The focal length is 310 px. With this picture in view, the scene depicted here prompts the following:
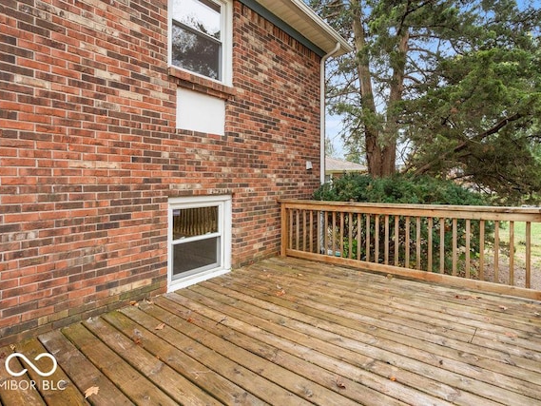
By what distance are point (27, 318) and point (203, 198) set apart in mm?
2030

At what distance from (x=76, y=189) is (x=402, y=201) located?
13.6 ft

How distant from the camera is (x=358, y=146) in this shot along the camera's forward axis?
879 centimetres

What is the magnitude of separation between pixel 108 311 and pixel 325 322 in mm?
1996

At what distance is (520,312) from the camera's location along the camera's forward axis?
2.83 meters

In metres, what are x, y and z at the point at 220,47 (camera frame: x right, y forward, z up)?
(-0.66, 4.13, 2.04)

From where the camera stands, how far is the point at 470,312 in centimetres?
287

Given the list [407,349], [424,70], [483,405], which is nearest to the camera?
[483,405]

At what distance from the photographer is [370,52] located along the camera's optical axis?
18.8 ft

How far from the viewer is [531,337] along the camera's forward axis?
2.37m

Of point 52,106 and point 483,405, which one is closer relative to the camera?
point 483,405

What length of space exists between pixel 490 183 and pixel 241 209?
5299 mm

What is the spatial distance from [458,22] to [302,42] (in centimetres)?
296

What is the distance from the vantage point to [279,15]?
15.6 ft

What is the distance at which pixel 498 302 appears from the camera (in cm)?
307

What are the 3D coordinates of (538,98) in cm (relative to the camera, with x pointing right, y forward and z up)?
(391, 441, 152)

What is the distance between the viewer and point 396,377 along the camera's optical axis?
75.2 inches

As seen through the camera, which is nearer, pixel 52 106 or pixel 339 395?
pixel 339 395

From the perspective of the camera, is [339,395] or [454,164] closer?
[339,395]

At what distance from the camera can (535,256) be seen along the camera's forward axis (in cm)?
850

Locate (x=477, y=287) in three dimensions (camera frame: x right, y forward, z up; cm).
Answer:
(232, 341, -95)

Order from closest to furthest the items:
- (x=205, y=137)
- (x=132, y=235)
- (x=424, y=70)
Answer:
(x=132, y=235)
(x=205, y=137)
(x=424, y=70)

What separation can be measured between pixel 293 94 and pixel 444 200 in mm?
2931
